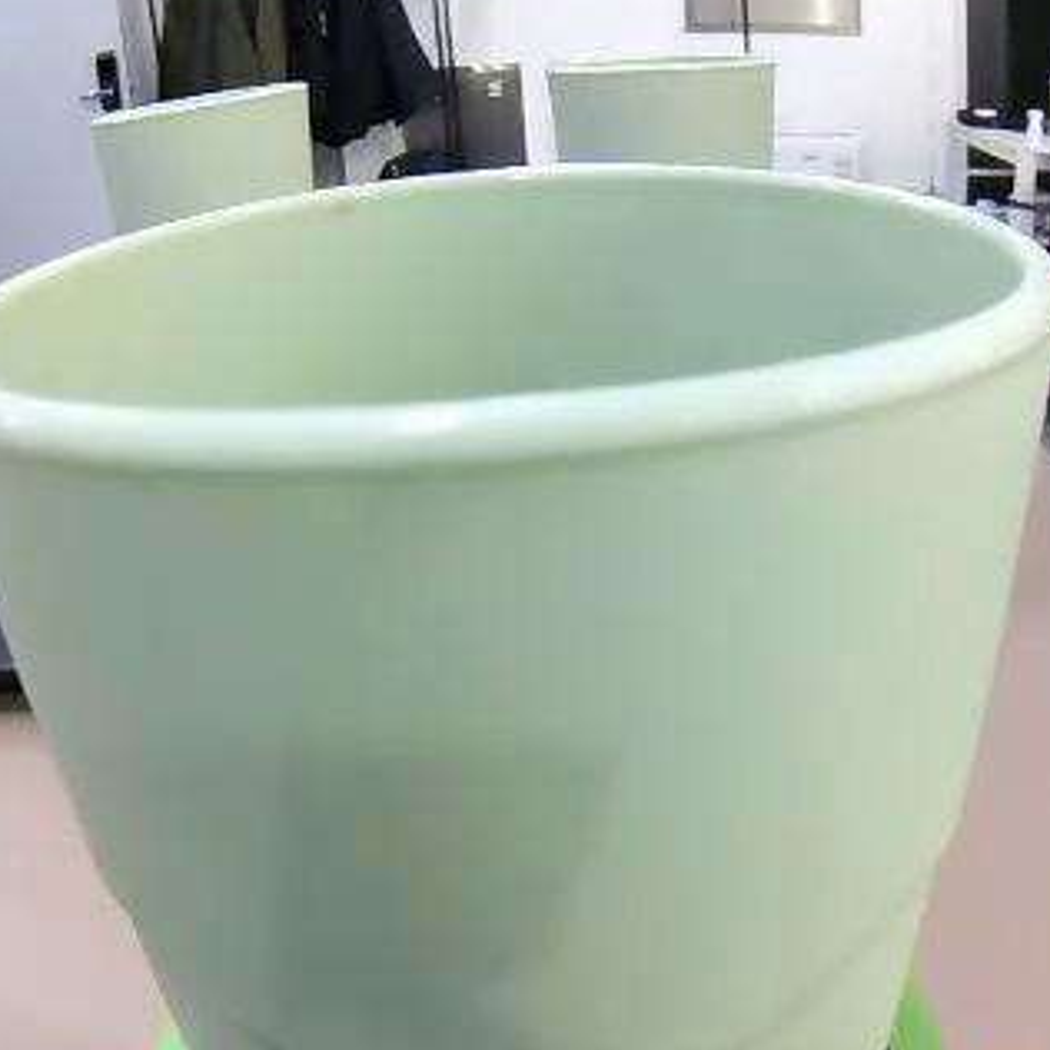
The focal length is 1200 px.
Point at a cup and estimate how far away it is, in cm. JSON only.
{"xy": [496, 559], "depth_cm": 5.7}
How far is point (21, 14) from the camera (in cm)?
357.5
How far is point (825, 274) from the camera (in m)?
0.100
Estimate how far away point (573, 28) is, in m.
3.650
